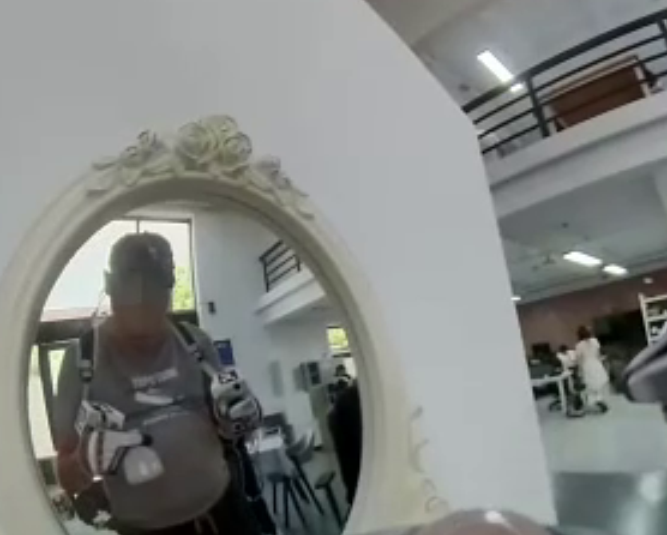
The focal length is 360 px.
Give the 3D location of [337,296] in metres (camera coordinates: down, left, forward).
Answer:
(0.046, -0.005, 0.605)

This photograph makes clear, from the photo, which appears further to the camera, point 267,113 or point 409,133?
point 409,133

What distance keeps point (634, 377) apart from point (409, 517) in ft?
1.691

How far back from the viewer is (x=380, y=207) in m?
0.752

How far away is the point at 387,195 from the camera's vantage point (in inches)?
30.85

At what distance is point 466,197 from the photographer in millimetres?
1068

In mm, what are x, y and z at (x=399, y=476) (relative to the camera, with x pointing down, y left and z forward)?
(357, -95, 554)

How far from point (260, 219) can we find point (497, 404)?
754mm

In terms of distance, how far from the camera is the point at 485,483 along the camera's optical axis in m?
0.708

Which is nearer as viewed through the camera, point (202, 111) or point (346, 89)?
point (202, 111)

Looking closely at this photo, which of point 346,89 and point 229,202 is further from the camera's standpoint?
point 346,89

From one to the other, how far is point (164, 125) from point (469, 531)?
588 mm

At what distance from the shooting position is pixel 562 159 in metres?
2.556

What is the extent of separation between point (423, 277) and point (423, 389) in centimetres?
25.1

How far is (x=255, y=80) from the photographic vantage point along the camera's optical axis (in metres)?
0.649

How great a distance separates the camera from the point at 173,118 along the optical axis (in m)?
0.537

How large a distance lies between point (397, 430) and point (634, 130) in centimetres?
294.5

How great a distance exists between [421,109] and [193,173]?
29.50 inches

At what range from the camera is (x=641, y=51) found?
2350 millimetres

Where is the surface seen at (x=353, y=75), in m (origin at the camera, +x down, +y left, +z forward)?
(-0.446, -0.026, 0.851)

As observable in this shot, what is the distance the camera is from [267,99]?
0.650 metres
